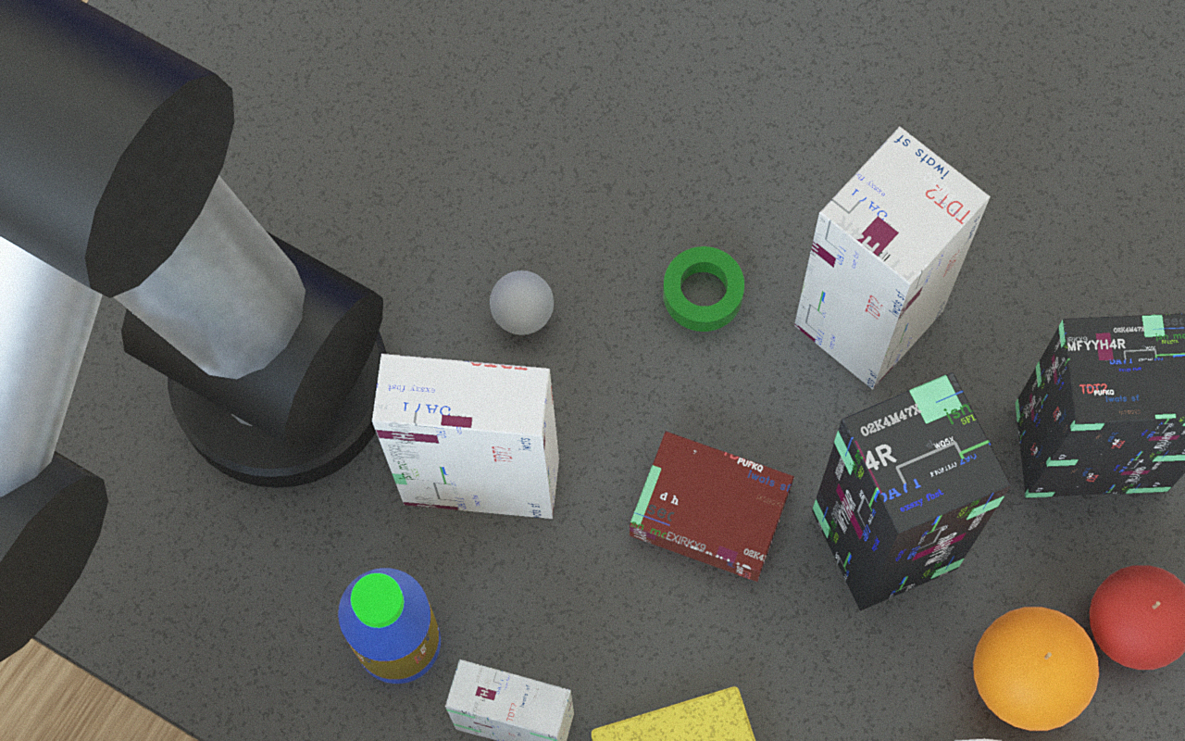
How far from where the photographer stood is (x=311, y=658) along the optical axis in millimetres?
1373

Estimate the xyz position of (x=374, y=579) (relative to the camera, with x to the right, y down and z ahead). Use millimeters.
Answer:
(-129, 123, 1258)

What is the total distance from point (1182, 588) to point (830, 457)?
0.807 feet

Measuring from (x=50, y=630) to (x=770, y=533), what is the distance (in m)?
0.47

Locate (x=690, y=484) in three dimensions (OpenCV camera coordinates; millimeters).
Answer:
(63, 74, 1377)

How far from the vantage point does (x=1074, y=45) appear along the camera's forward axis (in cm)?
150.5

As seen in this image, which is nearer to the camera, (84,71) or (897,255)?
(84,71)

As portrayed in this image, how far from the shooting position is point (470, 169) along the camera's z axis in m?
1.48

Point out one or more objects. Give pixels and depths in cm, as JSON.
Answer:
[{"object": "bottle", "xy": [390, 625], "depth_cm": 126.6}, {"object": "box", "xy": [468, 434], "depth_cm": 123.4}]

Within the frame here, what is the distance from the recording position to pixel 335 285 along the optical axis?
50.51 inches

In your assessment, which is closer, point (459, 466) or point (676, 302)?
point (459, 466)

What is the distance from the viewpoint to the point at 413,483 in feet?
4.43

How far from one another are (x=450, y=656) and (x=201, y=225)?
0.42 m

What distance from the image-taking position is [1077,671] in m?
1.30

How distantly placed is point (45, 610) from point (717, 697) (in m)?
0.43

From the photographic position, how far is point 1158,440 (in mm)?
1284

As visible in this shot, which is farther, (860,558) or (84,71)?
(860,558)

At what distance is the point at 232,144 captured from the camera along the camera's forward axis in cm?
149.0
